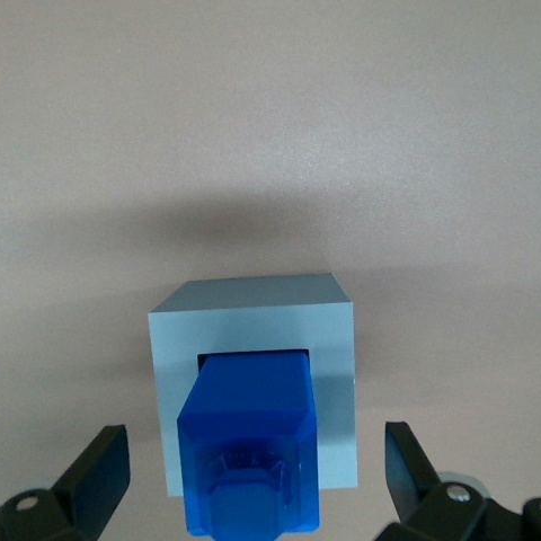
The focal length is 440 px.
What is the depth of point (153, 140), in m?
0.258
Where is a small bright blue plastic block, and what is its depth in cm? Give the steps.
Pixel: (246, 422)
Edge pixels: (180, 449), (316, 444)
Span in the image = √((316 - 180)² + (449 - 444)²) = 136 px
Real span ≈ 4.6 cm
Distance = focal length × real span / span in the image = 440 × 4.6 / 136 = 14.9 cm
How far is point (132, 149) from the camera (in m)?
0.259
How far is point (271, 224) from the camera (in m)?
0.266
